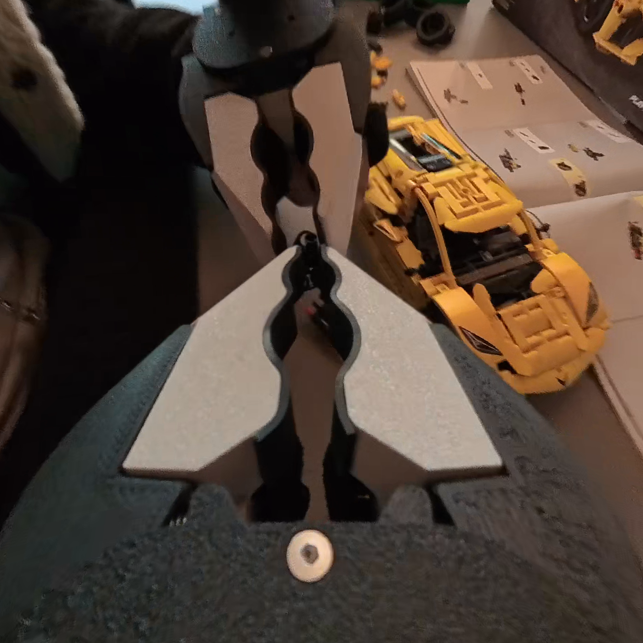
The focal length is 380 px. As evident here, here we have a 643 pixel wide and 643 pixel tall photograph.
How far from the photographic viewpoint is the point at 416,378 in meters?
0.082

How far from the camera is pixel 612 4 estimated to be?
0.418 meters

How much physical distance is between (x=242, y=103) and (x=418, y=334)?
14.4 centimetres

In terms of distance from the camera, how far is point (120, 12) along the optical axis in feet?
0.942

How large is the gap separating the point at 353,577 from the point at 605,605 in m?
0.032

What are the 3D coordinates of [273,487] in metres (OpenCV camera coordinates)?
(-0.030, 0.100, 0.245)

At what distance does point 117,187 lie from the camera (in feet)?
1.044

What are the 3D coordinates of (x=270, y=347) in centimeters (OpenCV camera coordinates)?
(-1.2, 0.5, 9.0)

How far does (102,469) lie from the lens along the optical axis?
0.065 meters

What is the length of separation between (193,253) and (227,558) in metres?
0.284

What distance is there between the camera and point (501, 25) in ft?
1.747

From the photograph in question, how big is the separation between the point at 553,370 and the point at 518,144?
0.873 ft

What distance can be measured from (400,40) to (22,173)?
483mm

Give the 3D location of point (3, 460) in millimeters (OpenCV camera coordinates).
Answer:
(-224, 96, 274)

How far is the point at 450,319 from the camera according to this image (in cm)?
25.2

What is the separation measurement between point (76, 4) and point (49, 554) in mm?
401

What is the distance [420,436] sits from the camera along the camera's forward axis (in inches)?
2.80

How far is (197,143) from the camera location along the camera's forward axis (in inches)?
6.65
